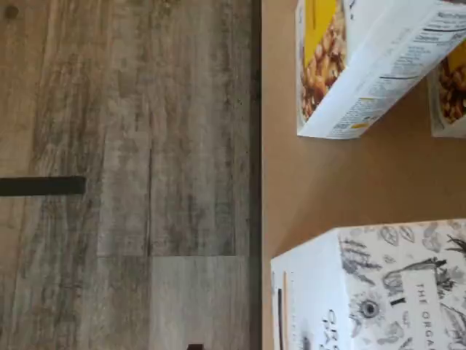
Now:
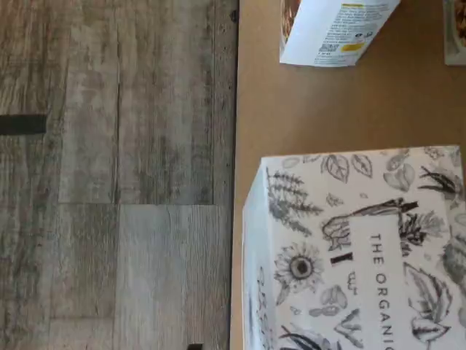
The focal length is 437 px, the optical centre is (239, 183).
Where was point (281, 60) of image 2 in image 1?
[298, 133]
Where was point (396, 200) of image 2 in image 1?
[432, 258]
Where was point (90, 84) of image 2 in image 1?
[125, 149]
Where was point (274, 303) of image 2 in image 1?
[350, 336]
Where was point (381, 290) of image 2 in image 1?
[426, 323]
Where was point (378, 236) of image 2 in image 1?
[422, 285]
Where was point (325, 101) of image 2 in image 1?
[336, 167]
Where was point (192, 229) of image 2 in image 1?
[217, 278]
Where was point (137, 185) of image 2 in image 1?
[168, 239]
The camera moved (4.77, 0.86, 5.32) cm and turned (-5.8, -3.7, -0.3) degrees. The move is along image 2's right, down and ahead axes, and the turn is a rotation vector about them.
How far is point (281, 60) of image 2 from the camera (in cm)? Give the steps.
Same point in image 1: (298, 133)
Lens distortion: small
Corrected for the turn = (298, 133) rotated by (5.8, 3.7, 0.3) degrees = (329, 87)
Shift in x = 329 − 281 = 48 px
Pixels from centre = 329 − 239 = 90 px
Depth = (focal length × move right − pixels from centre × move ahead) ÷ shift = (437 × 4.77 − 90 × 5.32) ÷ 48 = (2084.49 − 478.8) ÷ 48 = 1605.69 ÷ 48 = 33.5 cm
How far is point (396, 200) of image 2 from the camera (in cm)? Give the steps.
Same point in image 1: (432, 258)
Lens distortion: small
Corrected for the turn = (432, 258) rotated by (5.8, 3.7, 0.3) degrees = (464, 216)
Shift in x = 464 − 396 = 68 px
Pixels from centre = 464 − 239 = 225 px
Depth = (focal length × move right − pixels from centre × move ahead) ÷ shift = (437 × 4.77 − 225 × 5.32) ÷ 68 = (2084.49 − 1197) ÷ 68 = 887.49 ÷ 68 = 13.1 cm
